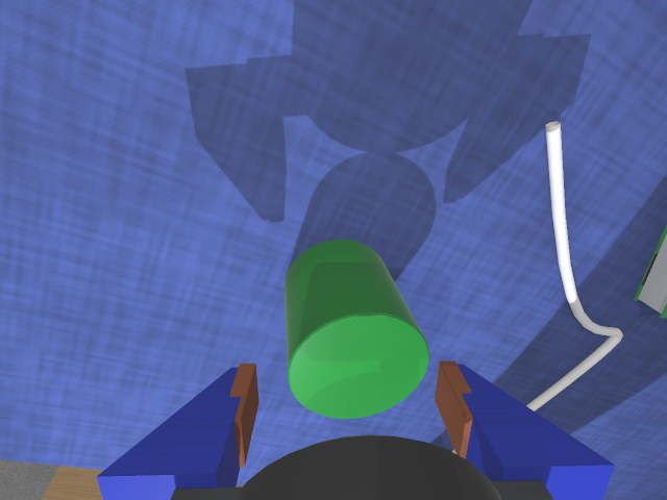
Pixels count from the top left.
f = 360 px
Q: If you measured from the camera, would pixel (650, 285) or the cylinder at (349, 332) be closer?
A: The cylinder at (349, 332).
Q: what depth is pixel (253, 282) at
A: Around 20.1 centimeters.
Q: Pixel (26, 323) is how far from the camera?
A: Around 19.2 centimeters.
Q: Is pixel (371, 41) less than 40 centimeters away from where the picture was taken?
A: Yes.
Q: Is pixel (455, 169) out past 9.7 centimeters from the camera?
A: Yes.
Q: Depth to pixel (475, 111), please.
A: Around 17.4 centimeters.
